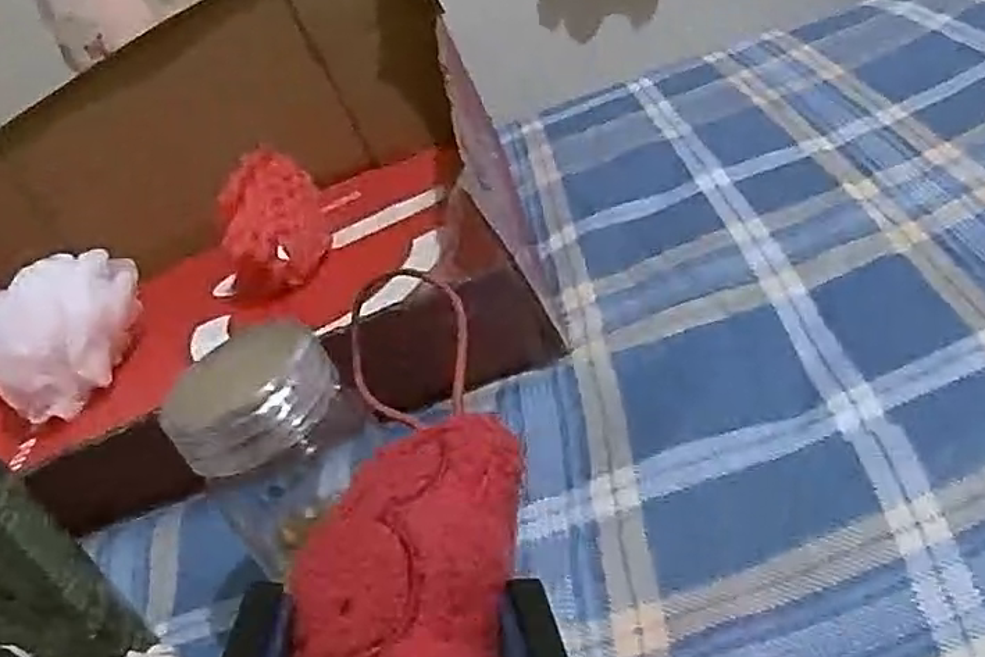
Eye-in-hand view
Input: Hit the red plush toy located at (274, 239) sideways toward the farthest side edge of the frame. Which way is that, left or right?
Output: Right
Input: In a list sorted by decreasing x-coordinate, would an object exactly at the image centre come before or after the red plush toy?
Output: Before
